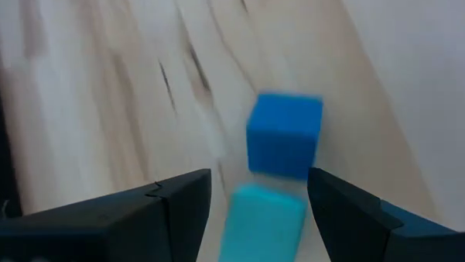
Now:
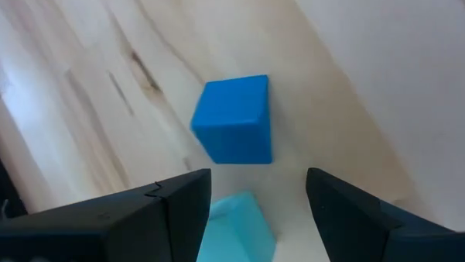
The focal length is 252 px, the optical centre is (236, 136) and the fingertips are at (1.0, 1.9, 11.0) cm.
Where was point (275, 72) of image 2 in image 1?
[329, 99]
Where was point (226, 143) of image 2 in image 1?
[270, 151]
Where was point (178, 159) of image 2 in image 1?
[211, 159]
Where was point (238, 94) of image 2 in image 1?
[296, 108]
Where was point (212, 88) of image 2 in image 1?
[267, 99]
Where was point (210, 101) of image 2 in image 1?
[265, 109]
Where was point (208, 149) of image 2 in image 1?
[250, 154]
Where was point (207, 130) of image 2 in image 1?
[258, 135]
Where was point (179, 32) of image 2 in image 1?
[244, 43]
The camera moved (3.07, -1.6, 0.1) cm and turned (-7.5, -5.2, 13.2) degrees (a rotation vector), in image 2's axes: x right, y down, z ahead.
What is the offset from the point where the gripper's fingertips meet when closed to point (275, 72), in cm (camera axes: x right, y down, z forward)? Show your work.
Match in image 1: (329, 99)
Lens distortion: small
With the camera's turn undone = (329, 99) rotated by (7.5, 5.2, -13.2) degrees = (344, 38)
Disparity in x = 344 - 275 = 69 px
Pixels from centre = 344 - 236 = 108 px
Depth = (focal length * move right - pixels from centre * move ahead) / disparity = (252 * 3.07 - 108 * 0.1) / 69 = (773.64 - 10.8) / 69 = 762.84 / 69 = 11.1 cm
Right of the camera = (x - centre x) * depth / focal length = (275 - 236) * 11.1 / 252 = 1.7 cm
Down from the camera = (y - centre y) * depth / focal length = (72 - 136) * 11.1 / 252 = -2.8 cm
Offset = (right, down, depth) - fingertips = (1.7, -2.8, 11.1) - (1.0, 1.9, 11.0) = (0.7, -4.7, 0.1) cm
Would closing now pinch that exact spot? no
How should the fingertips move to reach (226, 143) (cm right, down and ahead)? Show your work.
Match in image 1: (270, 151)
Lens distortion: small
With the camera's turn undone = (270, 151) rotated by (7.5, 5.2, -13.2) degrees = (292, 107)
Disparity in x = 292 - 226 = 66 px
Pixels from centre = 292 - 236 = 56 px
Depth = (focal length * move right - pixels from centre * move ahead) / disparity = (252 * 3.07 - 56 * 0.1) / 66 = (773.64 - 5.6) / 66 = 768.04 / 66 = 11.6 cm
Right of the camera = (x - centre x) * depth / focal length = (226 - 236) * 11.6 / 252 = -0.5 cm
Down from the camera = (y - centre y) * depth / focal length = (143 - 136) * 11.6 / 252 = 0.3 cm
Offset = (right, down, depth) - fingertips = (-0.5, 0.3, 11.6) - (1.0, 1.9, 11.0) = (-1.5, -1.6, 0.6) cm
Would closing now pinch that exact spot? maybe
